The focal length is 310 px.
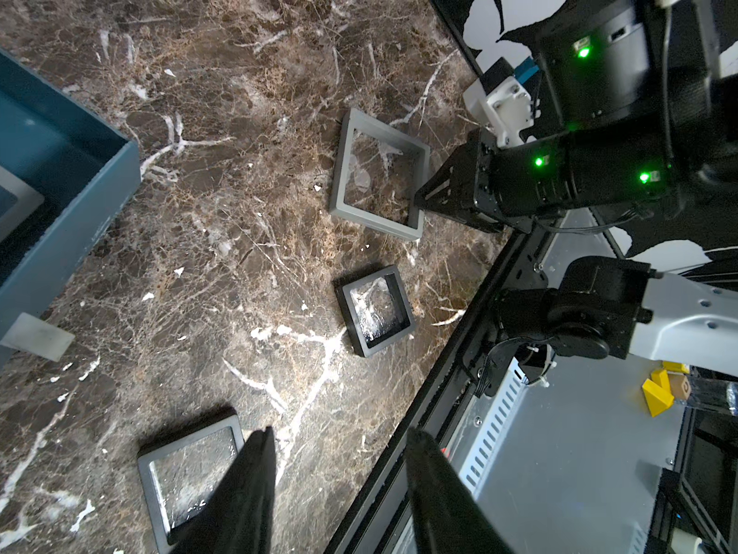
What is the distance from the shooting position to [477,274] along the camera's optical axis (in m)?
0.42

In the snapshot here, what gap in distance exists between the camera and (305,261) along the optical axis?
301 millimetres

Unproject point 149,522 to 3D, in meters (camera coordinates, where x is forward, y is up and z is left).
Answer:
(0.221, -0.169, 0.162)

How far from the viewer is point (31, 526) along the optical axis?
0.19 m

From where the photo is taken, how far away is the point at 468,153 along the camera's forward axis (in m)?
0.26

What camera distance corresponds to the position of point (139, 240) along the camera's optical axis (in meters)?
0.23

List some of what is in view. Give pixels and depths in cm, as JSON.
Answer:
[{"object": "pulled-out drawer", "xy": [55, 249], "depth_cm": 12.8}]

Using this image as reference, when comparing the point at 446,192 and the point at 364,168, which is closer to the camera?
the point at 446,192

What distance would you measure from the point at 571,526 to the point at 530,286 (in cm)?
31.7

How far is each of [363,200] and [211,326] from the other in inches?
7.64

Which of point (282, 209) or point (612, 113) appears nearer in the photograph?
point (612, 113)

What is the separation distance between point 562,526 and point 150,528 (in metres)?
0.51

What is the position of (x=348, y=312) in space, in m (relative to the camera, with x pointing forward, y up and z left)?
(0.306, -0.032, 0.022)

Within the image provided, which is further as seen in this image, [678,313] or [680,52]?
[678,313]

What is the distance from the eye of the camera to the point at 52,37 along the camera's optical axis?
213 mm

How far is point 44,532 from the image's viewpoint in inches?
7.53

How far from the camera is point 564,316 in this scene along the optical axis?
0.34 metres

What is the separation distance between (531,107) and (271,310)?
27.5 centimetres
